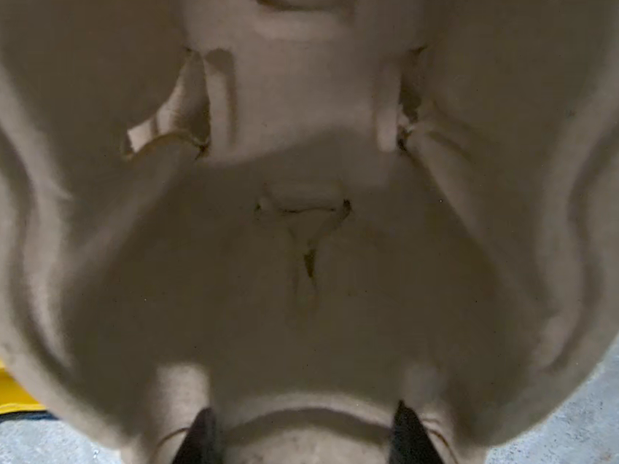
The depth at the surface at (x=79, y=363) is 3.4 in.
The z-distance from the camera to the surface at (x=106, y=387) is 3.5 in.
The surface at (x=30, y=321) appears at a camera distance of 3.2 in.
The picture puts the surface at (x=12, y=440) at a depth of 11.3 in.
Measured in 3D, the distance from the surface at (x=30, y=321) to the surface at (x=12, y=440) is 10.0 in.
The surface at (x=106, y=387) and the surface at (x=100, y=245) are 0.9 in apart.
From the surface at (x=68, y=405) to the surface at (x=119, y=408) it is 0.3 in.
